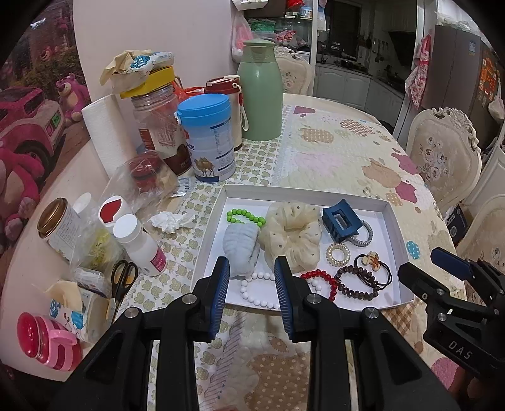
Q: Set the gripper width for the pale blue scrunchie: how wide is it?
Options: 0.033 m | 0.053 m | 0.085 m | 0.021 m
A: 0.053 m
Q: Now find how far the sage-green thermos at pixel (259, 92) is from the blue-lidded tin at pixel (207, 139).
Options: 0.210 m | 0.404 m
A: 0.210 m
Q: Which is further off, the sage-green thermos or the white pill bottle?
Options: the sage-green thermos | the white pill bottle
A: the sage-green thermos
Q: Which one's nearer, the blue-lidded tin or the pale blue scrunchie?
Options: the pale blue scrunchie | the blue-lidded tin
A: the pale blue scrunchie
